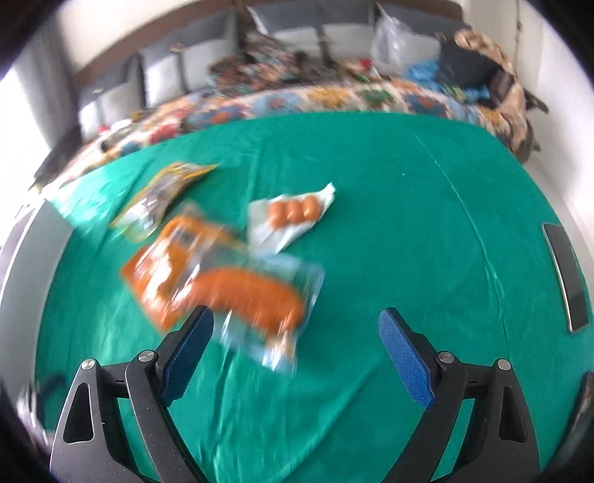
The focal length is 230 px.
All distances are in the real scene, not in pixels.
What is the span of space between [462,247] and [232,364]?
9.24 inches

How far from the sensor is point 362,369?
143 mm

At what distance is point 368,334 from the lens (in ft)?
0.517

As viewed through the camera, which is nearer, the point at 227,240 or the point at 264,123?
the point at 227,240

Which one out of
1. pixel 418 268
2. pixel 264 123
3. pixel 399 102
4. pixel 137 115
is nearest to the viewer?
pixel 418 268

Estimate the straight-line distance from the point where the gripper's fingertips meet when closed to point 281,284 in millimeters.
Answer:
44

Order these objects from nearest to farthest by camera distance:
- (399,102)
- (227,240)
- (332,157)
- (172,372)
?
(172,372) → (227,240) → (332,157) → (399,102)

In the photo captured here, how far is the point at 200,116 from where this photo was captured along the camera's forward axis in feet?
2.109

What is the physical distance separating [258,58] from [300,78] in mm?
324

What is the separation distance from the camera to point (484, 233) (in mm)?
190

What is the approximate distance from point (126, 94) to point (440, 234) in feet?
5.087

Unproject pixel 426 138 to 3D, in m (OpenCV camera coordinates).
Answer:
(0.213, -0.176, 0.299)

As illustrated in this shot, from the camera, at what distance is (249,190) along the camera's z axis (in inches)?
10.35

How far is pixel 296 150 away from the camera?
0.301 meters

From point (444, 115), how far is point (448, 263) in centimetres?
69.8

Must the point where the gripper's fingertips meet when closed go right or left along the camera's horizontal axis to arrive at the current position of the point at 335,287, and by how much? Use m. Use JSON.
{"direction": "right", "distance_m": 0.032}

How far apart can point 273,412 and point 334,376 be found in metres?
0.052

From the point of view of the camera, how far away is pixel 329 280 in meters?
0.187

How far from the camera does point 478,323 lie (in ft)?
0.469

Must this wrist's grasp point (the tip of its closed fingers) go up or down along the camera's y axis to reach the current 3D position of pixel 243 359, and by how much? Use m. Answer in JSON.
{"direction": "down", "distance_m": 0.049}

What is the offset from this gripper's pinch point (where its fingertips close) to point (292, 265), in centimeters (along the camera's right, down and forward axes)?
(-0.3, -2.1, 5.9)

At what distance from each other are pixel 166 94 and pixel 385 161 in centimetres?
119.7

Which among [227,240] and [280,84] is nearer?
[227,240]

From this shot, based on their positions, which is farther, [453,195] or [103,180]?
[103,180]

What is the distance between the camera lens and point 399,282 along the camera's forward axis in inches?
6.99

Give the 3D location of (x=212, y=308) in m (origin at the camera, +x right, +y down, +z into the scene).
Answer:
(-0.065, 0.049, 0.170)

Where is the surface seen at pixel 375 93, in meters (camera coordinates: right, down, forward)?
(0.264, -0.503, 0.600)
